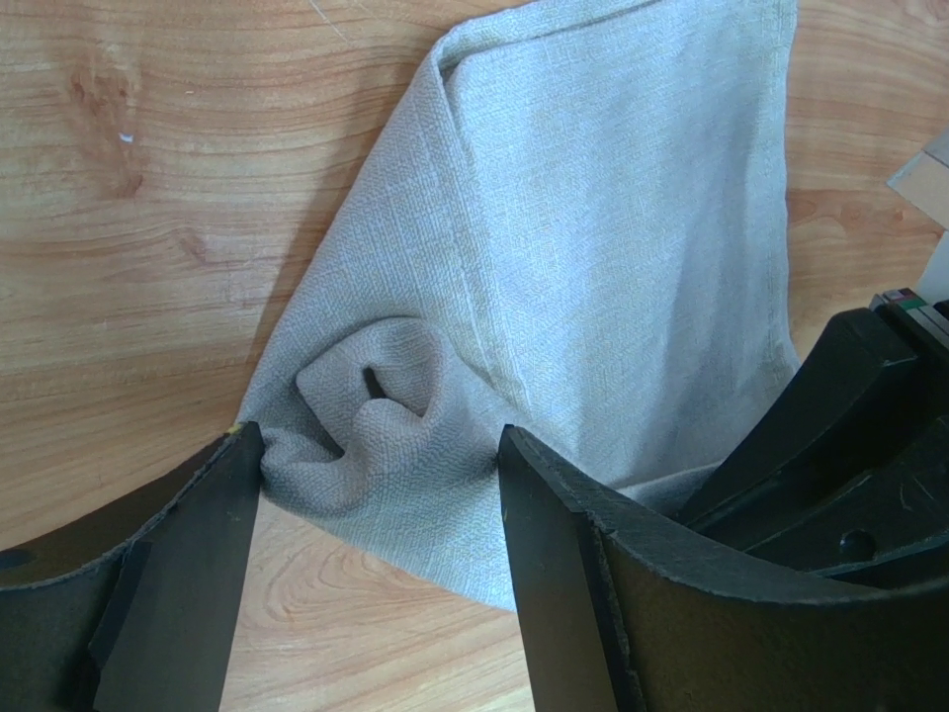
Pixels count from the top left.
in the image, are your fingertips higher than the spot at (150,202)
No.
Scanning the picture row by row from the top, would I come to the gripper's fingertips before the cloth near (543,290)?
No.
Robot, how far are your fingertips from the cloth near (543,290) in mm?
81 mm.
